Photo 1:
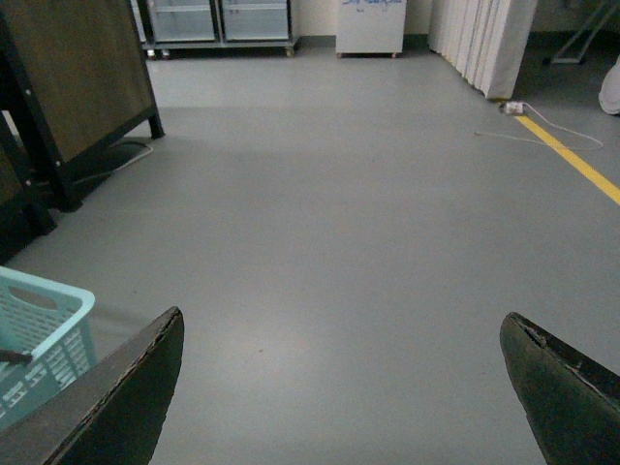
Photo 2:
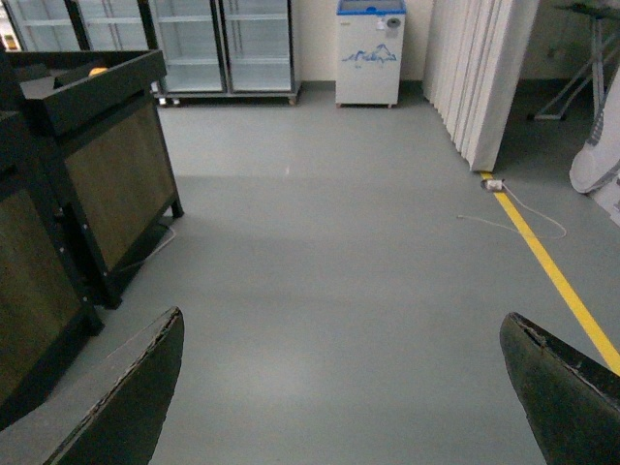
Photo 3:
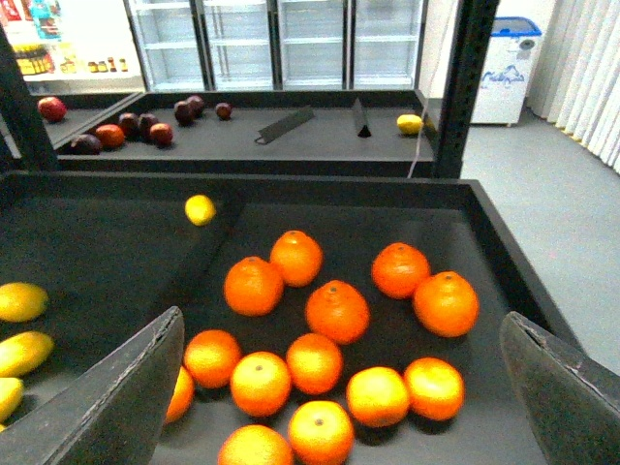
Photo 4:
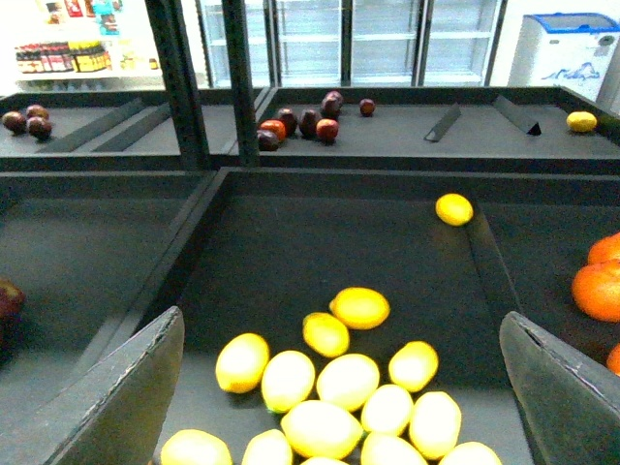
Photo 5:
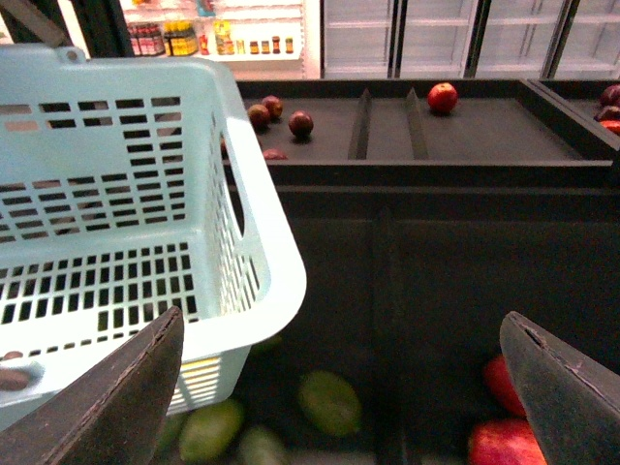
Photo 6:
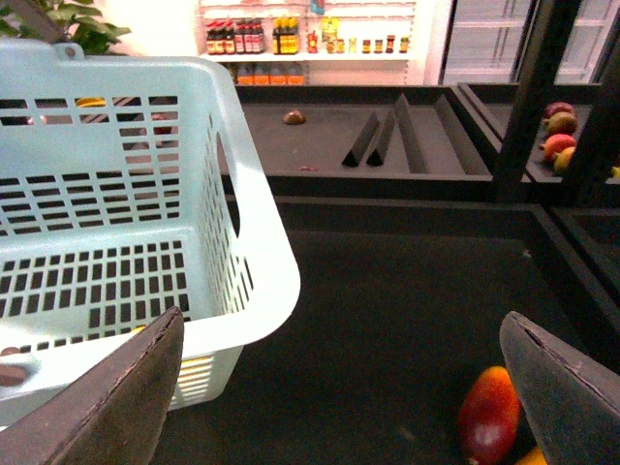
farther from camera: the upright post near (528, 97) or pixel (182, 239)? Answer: the upright post near (528, 97)
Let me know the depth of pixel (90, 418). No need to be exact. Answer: about 6 centimeters
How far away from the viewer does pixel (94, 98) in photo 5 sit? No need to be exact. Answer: about 33 centimeters
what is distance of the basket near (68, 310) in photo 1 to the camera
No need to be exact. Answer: about 57 centimeters
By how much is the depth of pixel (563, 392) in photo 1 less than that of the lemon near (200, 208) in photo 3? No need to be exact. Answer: 80 centimeters
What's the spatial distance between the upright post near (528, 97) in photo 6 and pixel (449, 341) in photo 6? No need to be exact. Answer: about 44 centimeters
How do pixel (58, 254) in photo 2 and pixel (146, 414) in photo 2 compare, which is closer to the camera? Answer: pixel (146, 414) in photo 2
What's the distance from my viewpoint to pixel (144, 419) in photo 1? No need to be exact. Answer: about 8 centimeters
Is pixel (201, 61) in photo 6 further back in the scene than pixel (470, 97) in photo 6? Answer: no
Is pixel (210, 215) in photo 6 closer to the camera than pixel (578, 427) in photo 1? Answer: no
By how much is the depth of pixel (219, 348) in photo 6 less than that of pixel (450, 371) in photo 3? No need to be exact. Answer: 32 centimeters
